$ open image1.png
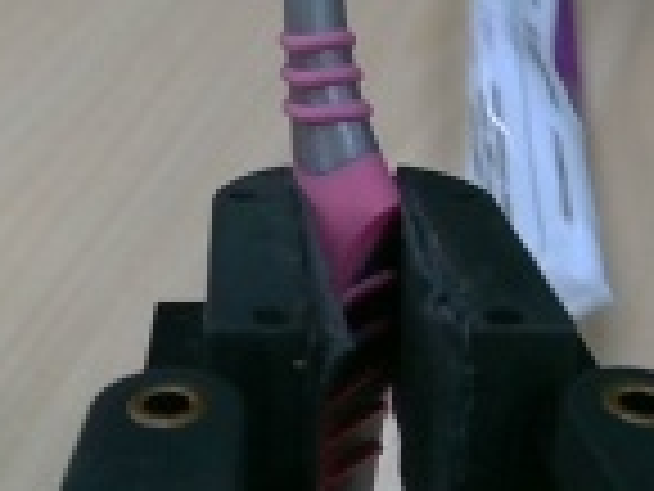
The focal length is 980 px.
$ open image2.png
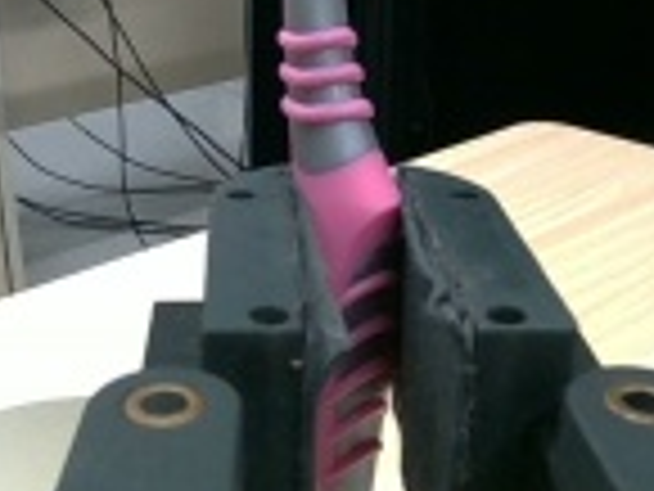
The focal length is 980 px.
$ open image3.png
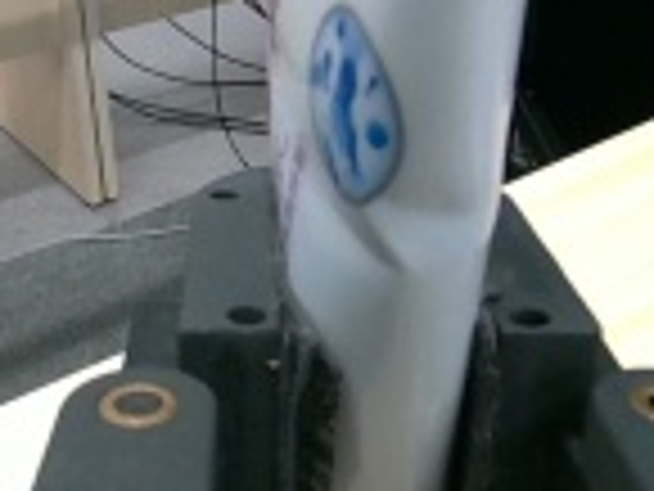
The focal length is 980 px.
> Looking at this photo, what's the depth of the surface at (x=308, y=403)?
Close to 84 mm.
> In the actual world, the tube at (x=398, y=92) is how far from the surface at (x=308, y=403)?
Roughly 30 mm.
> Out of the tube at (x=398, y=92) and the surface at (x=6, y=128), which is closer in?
The tube at (x=398, y=92) is the nearer one.
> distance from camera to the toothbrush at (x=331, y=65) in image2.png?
93 mm.
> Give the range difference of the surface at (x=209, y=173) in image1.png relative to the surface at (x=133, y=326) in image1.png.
39 mm more distance.
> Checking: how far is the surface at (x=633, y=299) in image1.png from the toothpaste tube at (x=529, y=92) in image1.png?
It comes to 61 mm.
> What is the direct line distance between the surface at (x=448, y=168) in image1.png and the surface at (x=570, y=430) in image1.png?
About 225 mm.
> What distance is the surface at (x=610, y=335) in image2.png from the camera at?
It's roughly 422 mm from the lens.
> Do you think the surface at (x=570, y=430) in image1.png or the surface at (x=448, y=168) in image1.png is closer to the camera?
The surface at (x=570, y=430) in image1.png is the nearer one.
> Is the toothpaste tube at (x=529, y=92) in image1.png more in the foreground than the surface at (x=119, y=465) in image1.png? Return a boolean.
false
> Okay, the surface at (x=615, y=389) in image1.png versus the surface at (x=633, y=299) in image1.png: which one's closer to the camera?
That's the surface at (x=615, y=389) in image1.png.
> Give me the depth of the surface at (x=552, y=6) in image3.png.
Maybe 1521 mm.
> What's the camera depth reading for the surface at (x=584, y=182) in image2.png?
That's 582 mm.
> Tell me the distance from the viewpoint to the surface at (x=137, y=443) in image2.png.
I'd estimate 66 mm.
